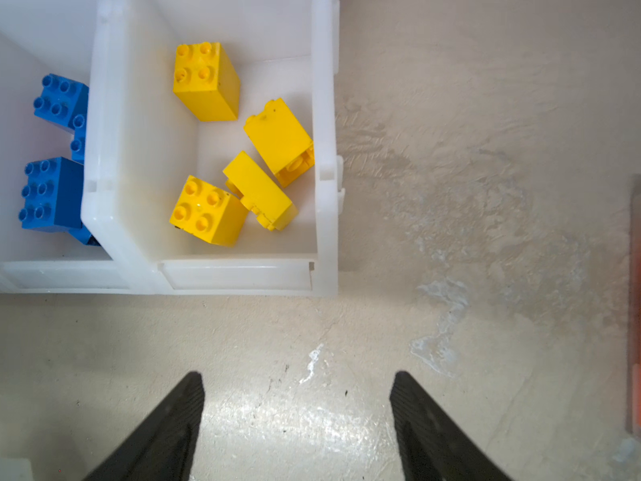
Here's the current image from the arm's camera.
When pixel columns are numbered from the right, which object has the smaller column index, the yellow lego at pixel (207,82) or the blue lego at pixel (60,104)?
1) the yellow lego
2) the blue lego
1

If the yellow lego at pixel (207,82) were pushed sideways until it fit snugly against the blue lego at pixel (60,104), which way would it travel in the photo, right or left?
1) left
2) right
1

